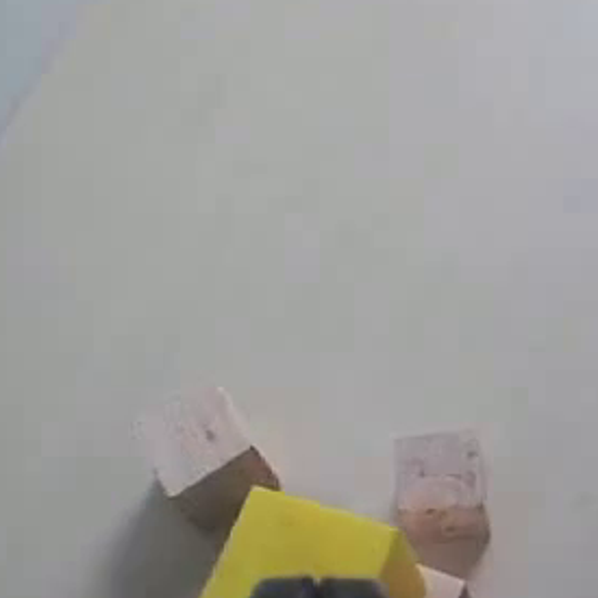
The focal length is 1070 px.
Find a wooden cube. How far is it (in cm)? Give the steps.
Position in the image: (442, 514)
Opposite edges: (396, 507), (483, 502)
Span in pixels = sqrt((483 - 396)**2 + (507 - 502)**2) = 87 px
Real span ~ 3.9 cm
Depth = focal length * real span / span in pixels = 1070 * 3.9 / 87 = 48.0 cm
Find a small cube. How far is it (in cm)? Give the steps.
Position in the image: (196, 442)
Opposite edges: (160, 485), (246, 434)
Span in pixels = sqrt((246 - 160)**2 + (485 - 434)**2) = 100 px
Real span ~ 4.8 cm
Depth = focal length * real span / span in pixels = 1070 * 4.8 / 100 = 51.4 cm
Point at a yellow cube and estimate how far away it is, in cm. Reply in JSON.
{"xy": [288, 536], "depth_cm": 38.5}
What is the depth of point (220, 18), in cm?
74.2
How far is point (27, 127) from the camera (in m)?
0.739
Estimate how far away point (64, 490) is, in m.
0.588
